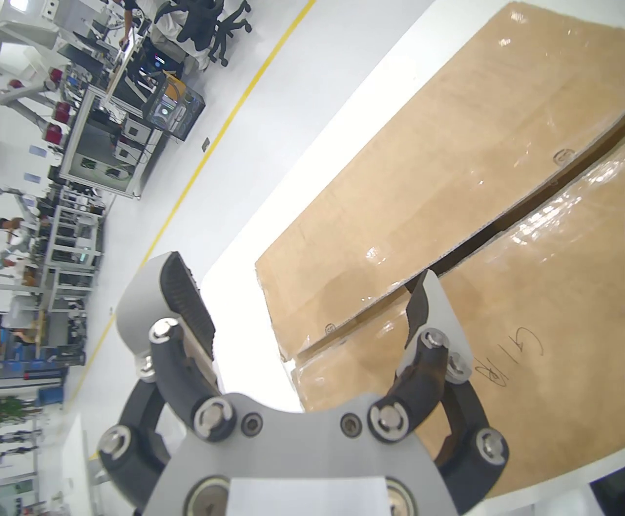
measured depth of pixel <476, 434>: 2.5 in
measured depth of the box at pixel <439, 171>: 6.6 in
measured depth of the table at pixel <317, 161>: 17.5 in
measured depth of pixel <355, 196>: 8.3 in
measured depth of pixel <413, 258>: 6.7 in
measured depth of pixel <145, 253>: 106.7 in
